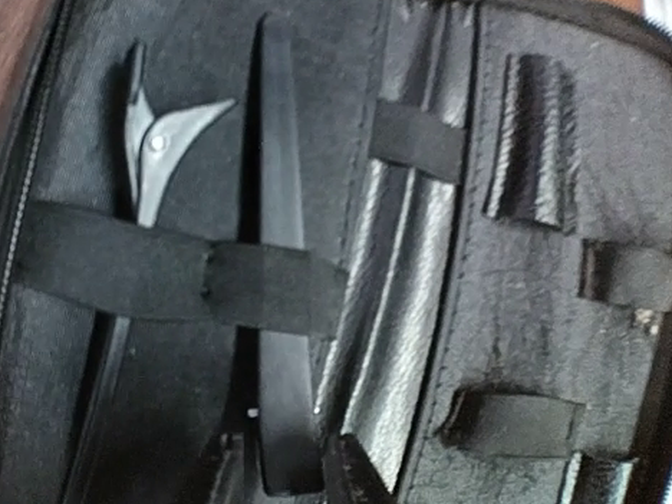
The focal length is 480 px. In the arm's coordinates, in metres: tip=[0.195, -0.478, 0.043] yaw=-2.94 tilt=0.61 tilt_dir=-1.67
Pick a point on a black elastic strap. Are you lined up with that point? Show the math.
Black elastic strap: at (408, 134)
Going straight down, the gripper lands at: (282, 453)
Offset right in the picture ≈ 0.038 m
Offset up in the picture ≈ 0.078 m
Picture right, in the arm's axes = (cos(yaw), sin(yaw)) = (cos(-2.94), sin(-2.94)) = (-0.980, -0.200)
Picture up, in the arm's axes = (-sin(yaw), cos(yaw)) = (0.200, -0.980)
Move = offset right × picture right + offset up × picture up = 0.038 × (-0.980, -0.200) + 0.078 × (0.200, -0.980) = (-0.022, -0.084) m
Target = tip + move = (0.195, -0.478) + (-0.022, -0.084) = (0.173, -0.562) m
Length of the move = √((-0.022)² + (-0.084)²) = 0.087 m
Lined up (within 0.02 m)? 0.087 ≥ 0.02, so no
